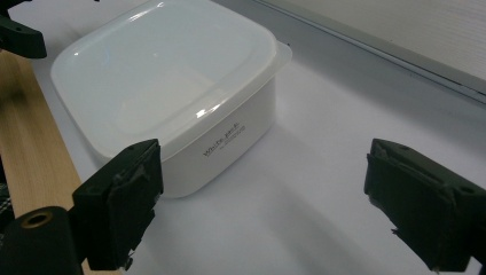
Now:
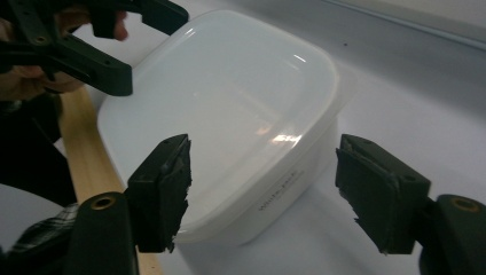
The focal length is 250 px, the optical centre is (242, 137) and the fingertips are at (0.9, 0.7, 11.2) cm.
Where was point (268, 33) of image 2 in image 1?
[224, 13]
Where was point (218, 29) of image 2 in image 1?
[181, 5]
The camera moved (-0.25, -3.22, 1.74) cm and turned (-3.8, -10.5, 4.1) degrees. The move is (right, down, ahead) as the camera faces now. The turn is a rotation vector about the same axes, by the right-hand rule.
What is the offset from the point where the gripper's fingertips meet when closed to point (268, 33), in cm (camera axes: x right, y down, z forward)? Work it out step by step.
Match in image 1: (224, 13)
Lens distortion: small
Corrected for the turn = (224, 13) rotated by (3.8, 10.5, -4.1) degrees = (260, -8)
Shift in y = -8 - 33 = -41 px
Pixels from centre = -8 - 137 = -145 px
Depth = (focal length × move down - pixels from centre × move ahead) / shift = (250 × (-3.22) - (-145) × 1.74) / (-41) = (-805 - (-252.3)) / (-41) = -552.7 / (-41) = 13.5 cm
Right of the camera = (x - centre x) × depth / focal length = (268 - 242) × 13.5 / 250 = 1.4 cm
Down from the camera = (y - centre y) × depth / focal length = (33 - 137) × 13.5 / 250 = -5.6 cm
From the fingertips = (right, down, depth) - fingertips = (1.4, -5.6, 13.5) - (0.9, 0.7, 11.2) = (0.5, -6.3, 2.3) cm
Between the fingers? no
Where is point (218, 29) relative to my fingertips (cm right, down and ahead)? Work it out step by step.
Match in image 1: (181, 5)
Lens distortion: small
Corrected for the turn = (181, 5) rotated by (3.8, 10.5, -4.1) degrees = (217, -9)
Shift in y = -9 - 29 = -38 px
Pixels from centre = -9 - 137 = -146 px
Depth = (focal length × move down - pixels from centre × move ahead) / shift = (250 × (-3.22) - (-146) × 1.74) / (-38) = (-805 - (-254.04)) / (-38) = -550.96 / (-38) = 14.5 cm
Right of the camera = (x - centre x) × depth / focal length = (218 - 242) × 14.5 / 250 = -1.4 cm
Down from the camera = (y - centre y) × depth / focal length = (29 - 137) × 14.5 / 250 = -6.3 cm
From the fingertips = (right, down, depth) - fingertips = (-1.4, -6.3, 14.5) - (0.9, 0.7, 11.2) = (-2.3, -7.0, 3.3) cm
Between the fingers? no
